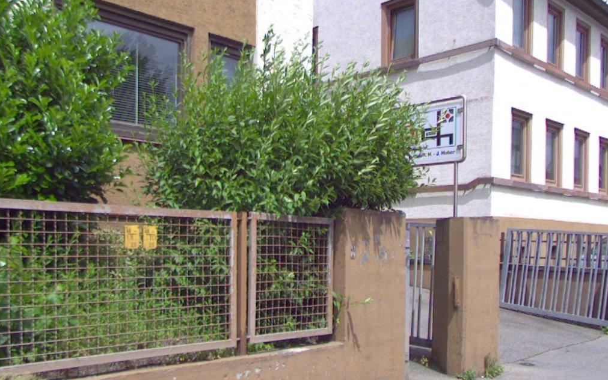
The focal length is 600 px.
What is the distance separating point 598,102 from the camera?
1781 centimetres

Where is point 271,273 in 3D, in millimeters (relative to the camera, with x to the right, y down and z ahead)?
(-264, 652, 4759)

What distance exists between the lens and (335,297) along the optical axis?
5.04 metres

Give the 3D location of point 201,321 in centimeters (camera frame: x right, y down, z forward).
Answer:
(-87, 106, 491)

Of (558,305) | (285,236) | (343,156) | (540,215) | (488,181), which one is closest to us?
(285,236)

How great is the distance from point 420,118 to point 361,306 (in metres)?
2.37

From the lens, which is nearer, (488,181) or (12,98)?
(12,98)

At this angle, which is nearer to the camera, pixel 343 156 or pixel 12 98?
pixel 12 98

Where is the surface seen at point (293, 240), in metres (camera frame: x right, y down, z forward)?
(-0.09, 0.40, 4.90)

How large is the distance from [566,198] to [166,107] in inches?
520

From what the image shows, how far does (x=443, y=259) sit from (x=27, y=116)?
465cm

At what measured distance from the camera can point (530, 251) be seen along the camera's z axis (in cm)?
1433

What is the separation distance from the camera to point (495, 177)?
13289mm

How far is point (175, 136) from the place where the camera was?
512 cm

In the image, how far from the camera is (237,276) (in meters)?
4.23

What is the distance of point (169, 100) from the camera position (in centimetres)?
526

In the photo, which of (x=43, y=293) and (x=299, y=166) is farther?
(x=299, y=166)

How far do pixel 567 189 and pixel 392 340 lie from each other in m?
9.68

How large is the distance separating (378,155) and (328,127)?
68cm

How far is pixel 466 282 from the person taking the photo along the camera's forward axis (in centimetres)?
639

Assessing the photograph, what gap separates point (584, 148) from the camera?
57.1ft

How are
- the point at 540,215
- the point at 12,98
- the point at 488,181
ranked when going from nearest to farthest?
the point at 12,98
the point at 488,181
the point at 540,215

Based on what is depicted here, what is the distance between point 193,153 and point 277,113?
2.56 ft
